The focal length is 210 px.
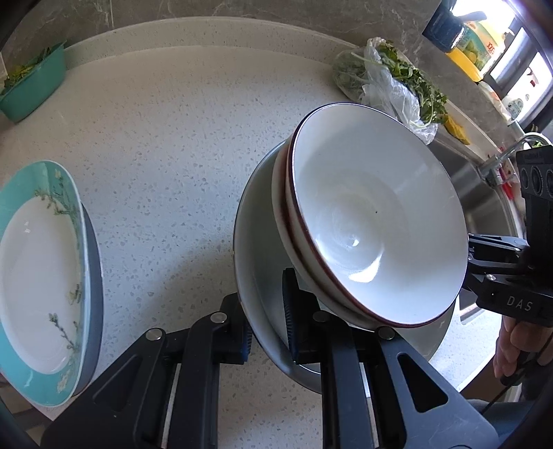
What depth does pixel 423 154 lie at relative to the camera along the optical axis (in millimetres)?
132

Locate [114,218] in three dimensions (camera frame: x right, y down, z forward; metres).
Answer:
(-0.151, -0.009, 0.163)

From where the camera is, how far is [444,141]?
0.474 m

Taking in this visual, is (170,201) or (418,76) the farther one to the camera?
(418,76)

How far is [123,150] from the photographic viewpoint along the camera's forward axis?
0.189 m

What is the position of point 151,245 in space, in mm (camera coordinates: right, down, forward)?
(-107, 15, 166)

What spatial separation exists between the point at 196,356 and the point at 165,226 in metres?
0.145

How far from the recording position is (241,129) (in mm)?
234

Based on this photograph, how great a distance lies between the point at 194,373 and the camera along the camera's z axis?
0.050 metres

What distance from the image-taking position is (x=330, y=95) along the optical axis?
0.308m

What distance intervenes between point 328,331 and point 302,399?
0.137 metres

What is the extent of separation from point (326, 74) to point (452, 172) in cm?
67.1

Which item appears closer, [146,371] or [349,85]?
[146,371]

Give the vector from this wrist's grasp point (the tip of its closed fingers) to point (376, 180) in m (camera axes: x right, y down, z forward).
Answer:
(0.070, -0.067, 0.000)

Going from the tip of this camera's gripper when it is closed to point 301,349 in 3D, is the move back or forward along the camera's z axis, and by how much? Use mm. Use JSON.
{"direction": "back", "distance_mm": 63}

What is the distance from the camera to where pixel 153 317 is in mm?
146

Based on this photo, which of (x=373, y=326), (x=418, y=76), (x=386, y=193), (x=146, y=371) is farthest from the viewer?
(x=418, y=76)

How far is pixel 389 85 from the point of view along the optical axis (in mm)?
245

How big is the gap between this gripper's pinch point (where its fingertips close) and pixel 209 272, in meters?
0.067

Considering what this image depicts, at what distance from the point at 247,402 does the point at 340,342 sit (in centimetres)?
13.5

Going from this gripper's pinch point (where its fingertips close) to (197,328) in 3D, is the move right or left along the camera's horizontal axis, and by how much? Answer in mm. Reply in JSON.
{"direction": "left", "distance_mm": 28}

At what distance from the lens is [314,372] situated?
0.077m

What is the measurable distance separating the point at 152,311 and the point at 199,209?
10.1 cm

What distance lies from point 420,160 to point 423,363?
0.466 feet

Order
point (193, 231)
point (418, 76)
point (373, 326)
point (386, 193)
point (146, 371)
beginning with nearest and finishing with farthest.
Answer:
1. point (146, 371)
2. point (373, 326)
3. point (386, 193)
4. point (193, 231)
5. point (418, 76)

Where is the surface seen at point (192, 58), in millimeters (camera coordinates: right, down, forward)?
(-148, -308, 278)

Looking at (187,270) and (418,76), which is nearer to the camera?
(187,270)
